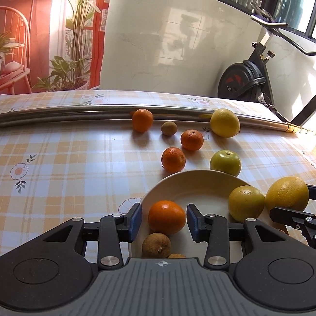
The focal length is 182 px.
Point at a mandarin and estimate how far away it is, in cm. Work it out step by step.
Location: (167, 216)
Opposite edges: (167, 200), (167, 235)
Apparent span = 235 - 200 = 35 px
Physical span ~ 3.4 cm
Distance from the camera = focal length * physical span / apparent span = 182 * 3.4 / 35 = 17.7 cm
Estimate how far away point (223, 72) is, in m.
1.435
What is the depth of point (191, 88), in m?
1.515
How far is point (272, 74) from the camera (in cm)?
113.0
